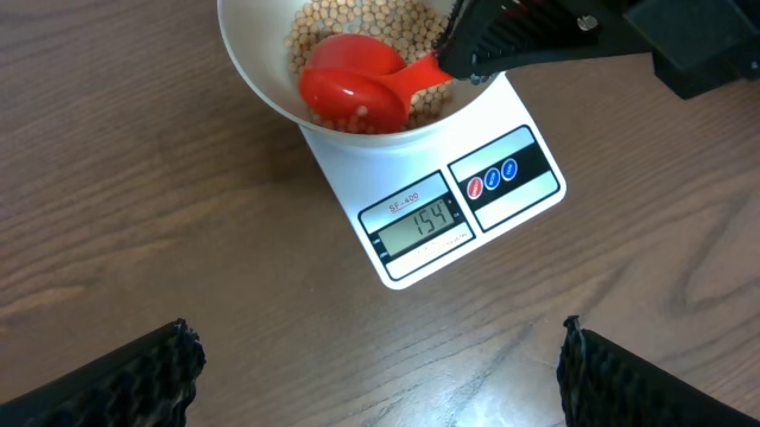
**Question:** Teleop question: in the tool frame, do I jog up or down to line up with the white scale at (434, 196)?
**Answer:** In the gripper frame, the vertical direction toward the white scale at (434, 196) is down.

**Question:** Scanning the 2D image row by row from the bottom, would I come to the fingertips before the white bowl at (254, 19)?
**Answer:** Yes.

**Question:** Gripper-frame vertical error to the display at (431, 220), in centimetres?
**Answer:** For the arm to point straight at the display at (431, 220), its up/down shift in the tool frame is 5.1 centimetres down.

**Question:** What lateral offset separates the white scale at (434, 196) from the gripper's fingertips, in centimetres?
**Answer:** Compared with the fingertips, the white scale at (434, 196) sits off to the side by 3.6 centimetres right.

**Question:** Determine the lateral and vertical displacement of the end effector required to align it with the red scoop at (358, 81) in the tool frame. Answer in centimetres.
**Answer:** The alignment correction needed for the red scoop at (358, 81) in the tool frame is 1.3 centimetres left and 4.7 centimetres up.

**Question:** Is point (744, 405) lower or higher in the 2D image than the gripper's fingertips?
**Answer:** In the 2D image, point (744, 405) appears lower than the gripper's fingertips.

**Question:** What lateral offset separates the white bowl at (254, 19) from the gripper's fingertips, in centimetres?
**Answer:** Compared with the fingertips, the white bowl at (254, 19) sits off to the side by 7.5 centimetres left.

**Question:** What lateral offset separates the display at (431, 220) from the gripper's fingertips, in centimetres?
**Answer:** Compared with the fingertips, the display at (431, 220) sits off to the side by 3.4 centimetres right.

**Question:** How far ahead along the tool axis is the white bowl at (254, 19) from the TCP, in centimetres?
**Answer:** Looking down the gripper's axis, the fingertips are behind the white bowl at (254, 19) by 17.8 centimetres.

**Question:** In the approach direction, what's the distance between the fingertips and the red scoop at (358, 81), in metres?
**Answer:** Along the gripper's pointing direction, the red scoop at (358, 81) lies ahead of the fingertips by 0.137 metres.

